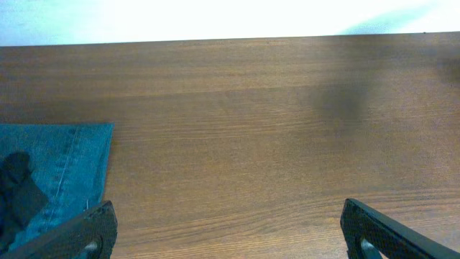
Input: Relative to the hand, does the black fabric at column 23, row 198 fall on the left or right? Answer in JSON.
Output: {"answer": "left"}
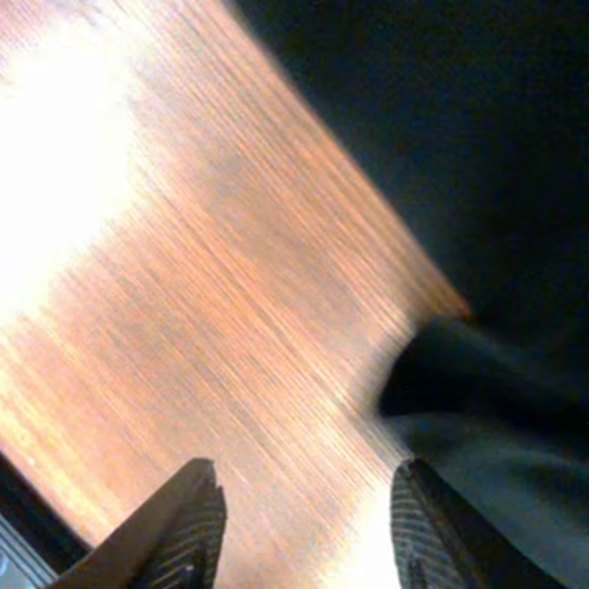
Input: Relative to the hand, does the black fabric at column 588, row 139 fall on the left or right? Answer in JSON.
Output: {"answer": "right"}
